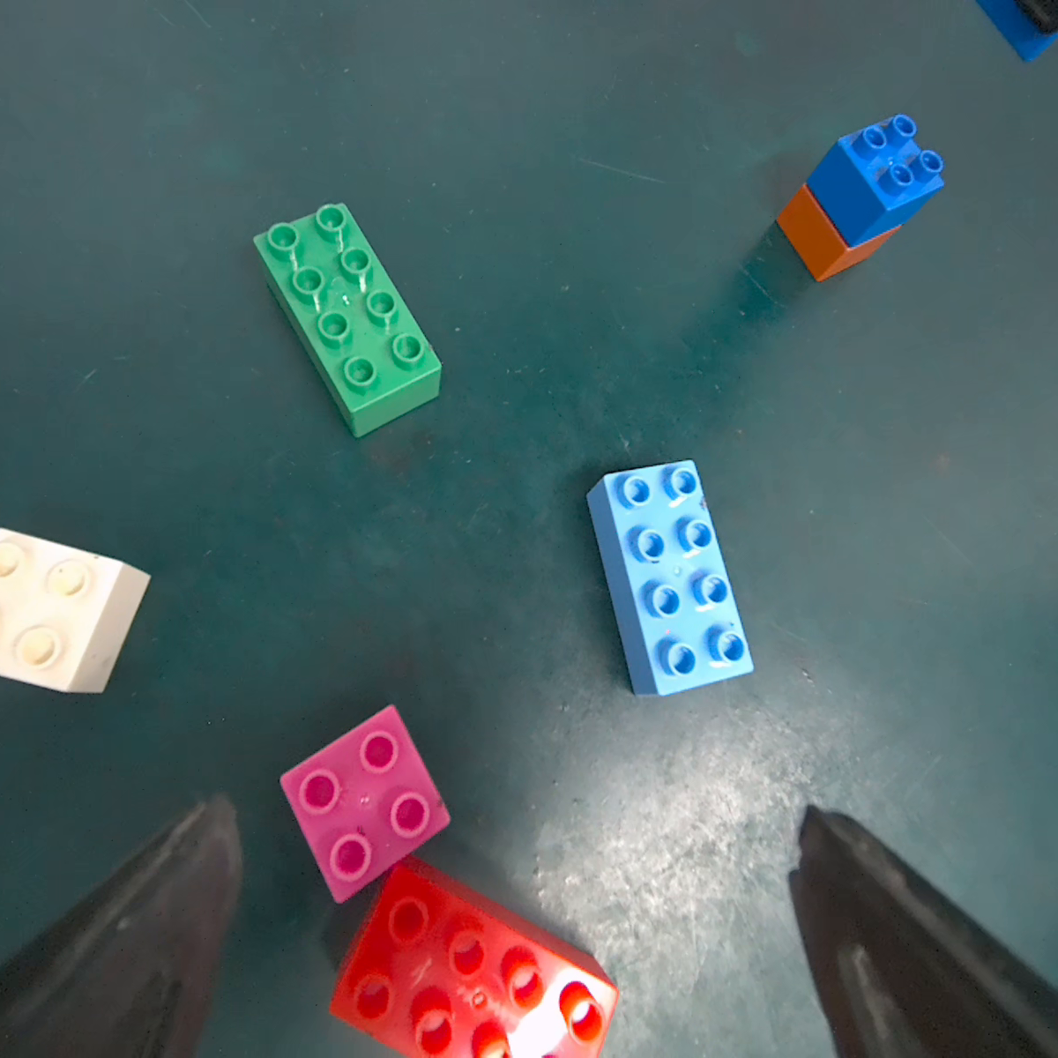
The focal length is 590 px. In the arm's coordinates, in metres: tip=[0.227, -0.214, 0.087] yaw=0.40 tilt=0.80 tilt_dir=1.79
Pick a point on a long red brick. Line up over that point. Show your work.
Long red brick: pixel (468, 970)
Going straight down, the gripper lands at: (471, 795)
Offset right in the picture ≈ -0.002 m
Offset up in the picture ≈ -0.033 m
Picture right, in the arm's axes = (cos(yaw), sin(yaw)) = (cos(0.40), sin(0.40)) = (0.921, 0.389)
Picture up, in the arm's axes = (-sin(yaw), cos(yaw)) = (-0.389, 0.921)
Move = offset right · picture right + offset up · picture up = -0.002 · (0.921, 0.389) + (-0.033) · (-0.389, 0.921) = (0.011, -0.031) m
Goal = tip + move = (0.227, -0.214) + (0.011, -0.031) = (0.238, -0.245) m
Distance to move = √(0.011² + (-0.031)²) = 0.033 m
Lined up before the move (within 0.02 m)? 0.033 ≥ 0.02, so no
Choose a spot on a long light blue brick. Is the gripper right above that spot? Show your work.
Long light blue brick: pixel (669, 576)
Going straight down, the gripper lands at: (471, 795)
Offset right in the picture ≈ 0.055 m
Offset up in the picture ≈ 0.056 m
Picture right, in the arm's axes = (cos(yaw), sin(yaw)) = (cos(0.40), sin(0.40)) = (0.921, 0.389)
Picture up, in the arm's axes = (-sin(yaw), cos(yaw)) = (-0.389, 0.921)
Move = offset right · picture right + offset up · picture up = 0.055 · (0.921, 0.389) + 0.056 · (-0.389, 0.921) = (0.029, 0.073) m
Goal = tip + move = (0.227, -0.214) + (0.029, 0.073) = (0.256, -0.141) m
Distance to move = √(0.029² + 0.073²) = 0.079 m
Lined up (within 0.02 m)? 0.079 ≥ 0.02, so no
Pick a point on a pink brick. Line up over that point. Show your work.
Pink brick: pixel (366, 801)
Going straight down, the gripper lands at: (471, 795)
Offset right in the picture ≈ -0.028 m
Offset up in the picture ≈ 0.001 m
Picture right, in the arm's axes = (cos(yaw), sin(yaw)) = (cos(0.40), sin(0.40)) = (0.921, 0.389)
Picture up, in the arm's axes = (-sin(yaw), cos(yaw)) = (-0.389, 0.921)
Move = offset right · picture right + offset up · picture up = -0.028 · (0.921, 0.389) + 0.001 · (-0.389, 0.921) = (-0.026, -0.010) m
Goal = tip + move = (0.227, -0.214) + (-0.026, -0.010) = (0.201, -0.224) m
Distance to move = √((-0.026)² + (-0.010)²) = 0.028 m
Lined up before the move (within 0.02 m)? 0.028 ≥ 0.02, so no
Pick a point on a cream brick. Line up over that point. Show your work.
Cream brick: pixel (42, 608)
Going straight down, the gripper lands at: (471, 795)
Offset right in the picture ≈ -0.109 m
Offset up in the picture ≈ 0.044 m
Picture right, in the arm's axes = (cos(yaw), sin(yaw)) = (cos(0.40), sin(0.40)) = (0.921, 0.389)
Picture up, in the arm's axes = (-sin(yaw), cos(yaw)) = (-0.389, 0.921)
Move = offset right · picture right + offset up · picture up = -0.109 · (0.921, 0.389) + 0.044 · (-0.389, 0.921) = (-0.118, -0.002) m
Goal = tip + move = (0.227, -0.214) + (-0.118, -0.002) = (0.109, -0.216) m
Distance to move = √((-0.118)² + (-0.002)²) = 0.118 m
Lined up before the move (within 0.02 m)? 0.118 ≥ 0.02, so no
